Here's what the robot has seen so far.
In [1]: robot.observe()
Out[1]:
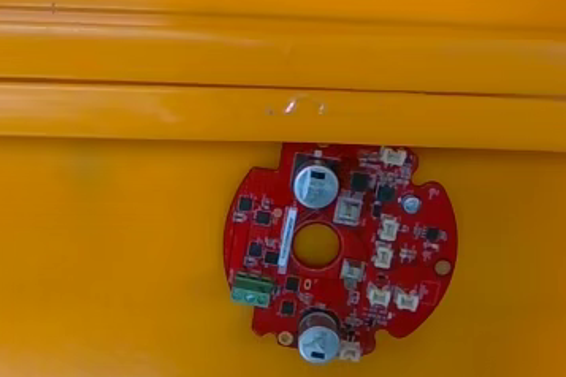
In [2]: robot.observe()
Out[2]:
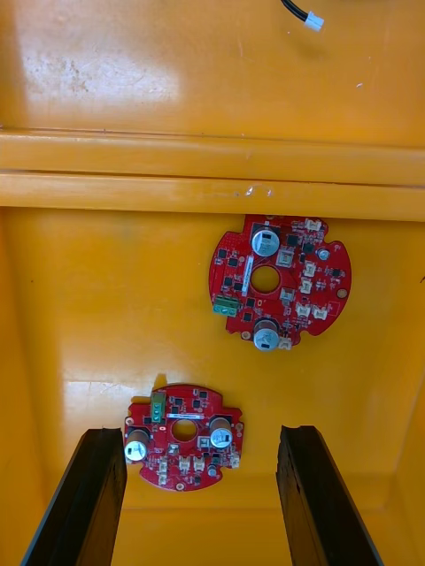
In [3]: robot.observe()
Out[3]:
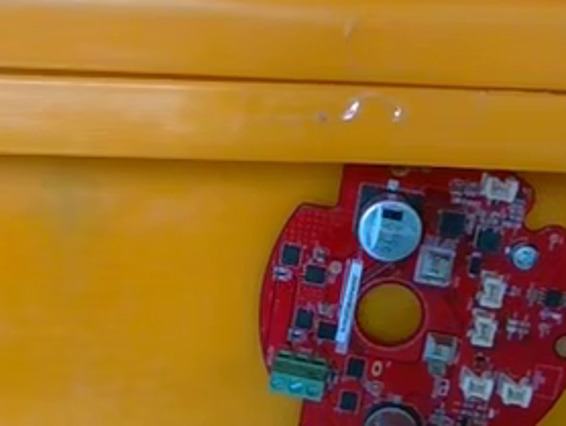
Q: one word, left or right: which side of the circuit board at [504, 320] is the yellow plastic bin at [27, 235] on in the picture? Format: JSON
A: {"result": "left"}
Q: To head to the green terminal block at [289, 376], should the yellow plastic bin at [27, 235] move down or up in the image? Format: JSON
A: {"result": "down"}
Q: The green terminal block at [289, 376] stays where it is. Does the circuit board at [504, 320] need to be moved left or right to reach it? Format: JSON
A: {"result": "left"}
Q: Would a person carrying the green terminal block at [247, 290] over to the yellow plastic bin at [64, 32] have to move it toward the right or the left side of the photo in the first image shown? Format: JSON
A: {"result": "left"}
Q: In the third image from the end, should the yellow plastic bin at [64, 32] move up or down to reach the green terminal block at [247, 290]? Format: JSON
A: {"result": "down"}
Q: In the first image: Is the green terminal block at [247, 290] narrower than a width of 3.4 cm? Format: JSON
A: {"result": true}
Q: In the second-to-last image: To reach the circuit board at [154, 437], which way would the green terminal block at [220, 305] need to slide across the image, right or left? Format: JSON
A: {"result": "left"}
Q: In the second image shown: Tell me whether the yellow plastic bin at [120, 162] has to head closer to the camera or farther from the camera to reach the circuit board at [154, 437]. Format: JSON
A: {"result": "farther"}
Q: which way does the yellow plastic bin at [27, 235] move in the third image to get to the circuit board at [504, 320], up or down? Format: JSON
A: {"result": "down"}
